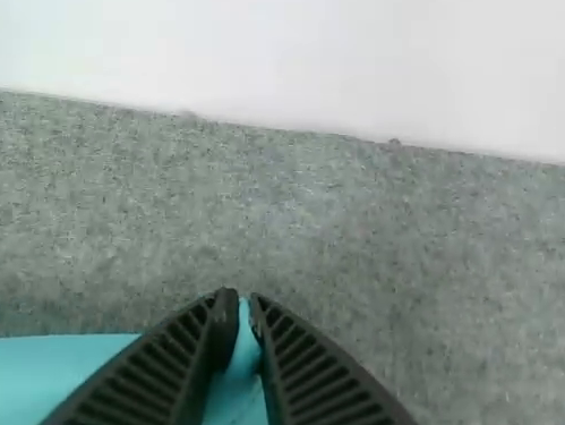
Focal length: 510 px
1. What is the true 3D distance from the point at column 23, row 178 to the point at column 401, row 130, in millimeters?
251 millimeters
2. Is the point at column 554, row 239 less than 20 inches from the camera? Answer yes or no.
yes
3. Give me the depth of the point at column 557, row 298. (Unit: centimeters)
32.3 centimeters
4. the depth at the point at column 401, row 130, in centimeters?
36.7 centimeters
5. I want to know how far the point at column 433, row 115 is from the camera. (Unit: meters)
0.358 meters
